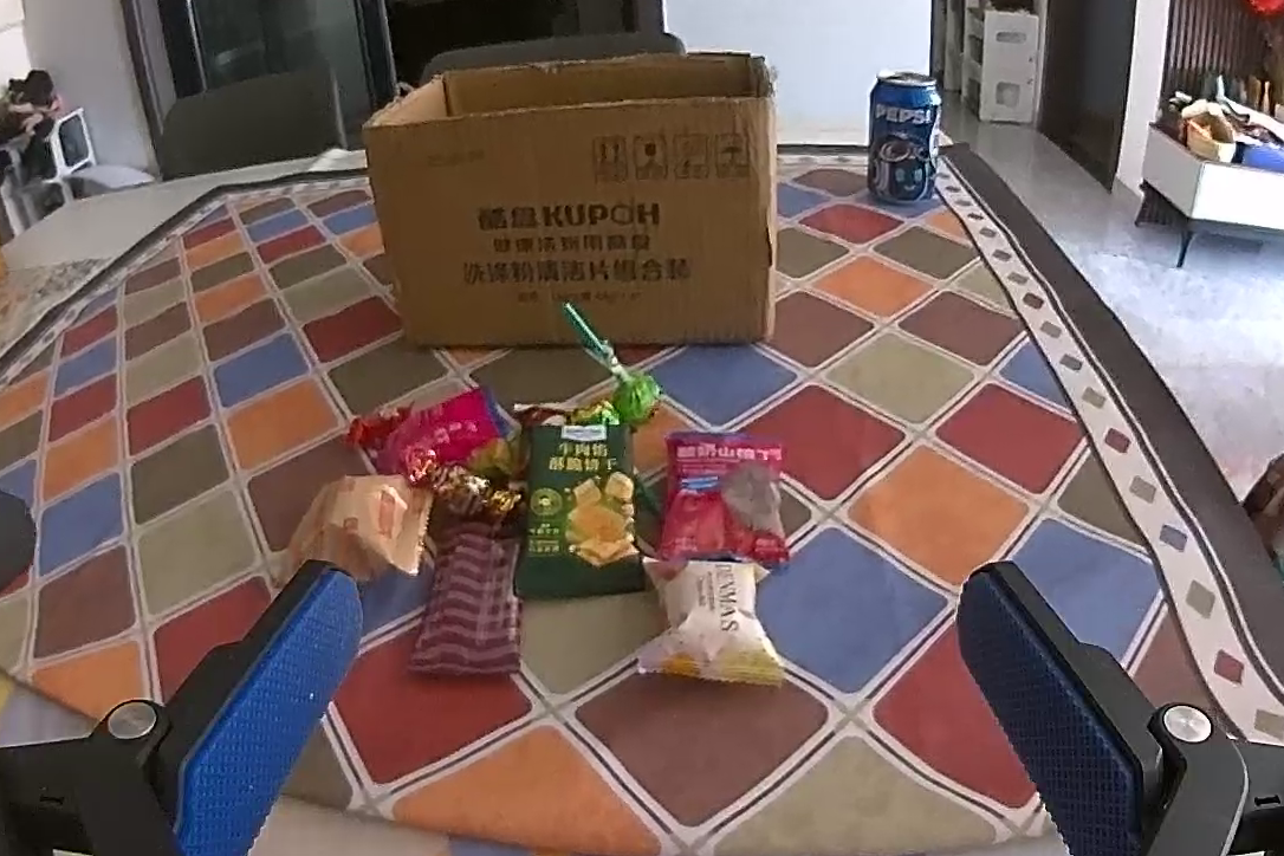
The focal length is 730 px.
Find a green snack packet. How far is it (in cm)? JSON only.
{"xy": [579, 524], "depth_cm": 30.0}
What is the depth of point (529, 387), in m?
0.418
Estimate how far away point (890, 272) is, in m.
0.507
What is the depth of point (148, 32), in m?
1.605
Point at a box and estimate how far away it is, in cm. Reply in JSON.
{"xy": [613, 187], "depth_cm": 38.3}
